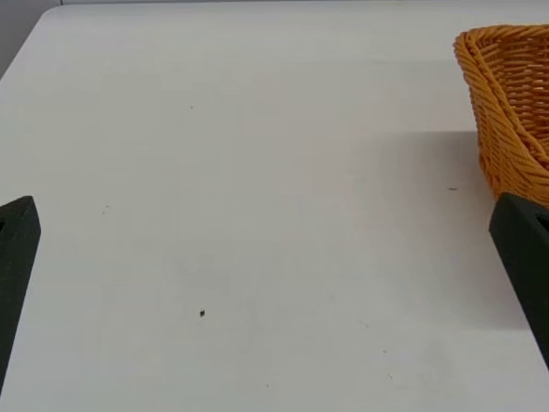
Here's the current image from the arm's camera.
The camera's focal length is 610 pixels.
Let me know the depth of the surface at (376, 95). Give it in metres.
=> 0.563 m
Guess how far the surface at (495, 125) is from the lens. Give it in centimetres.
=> 38.6 cm
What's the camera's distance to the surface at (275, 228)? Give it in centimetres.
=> 42.4 cm
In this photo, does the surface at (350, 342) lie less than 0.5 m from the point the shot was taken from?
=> Yes
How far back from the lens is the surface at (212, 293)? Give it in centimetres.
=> 37.6 cm
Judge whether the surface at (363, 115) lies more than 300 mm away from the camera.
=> Yes
